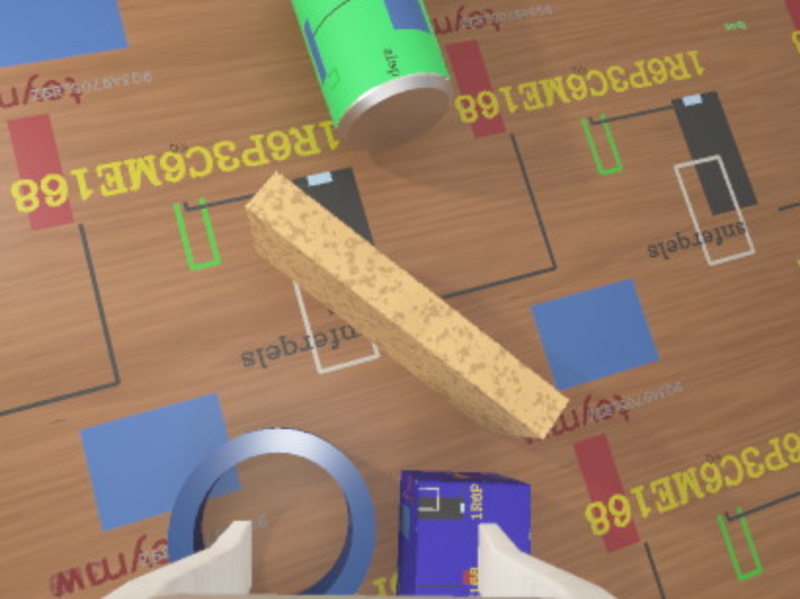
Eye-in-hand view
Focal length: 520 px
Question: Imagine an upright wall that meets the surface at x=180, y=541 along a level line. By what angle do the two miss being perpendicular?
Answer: 0°

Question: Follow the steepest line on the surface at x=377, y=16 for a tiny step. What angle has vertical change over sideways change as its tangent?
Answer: 8°

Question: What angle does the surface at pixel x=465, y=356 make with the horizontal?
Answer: 0°

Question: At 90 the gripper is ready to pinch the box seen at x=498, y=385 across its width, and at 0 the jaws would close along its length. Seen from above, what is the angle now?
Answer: 36°

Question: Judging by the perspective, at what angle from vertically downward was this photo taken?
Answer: 17°

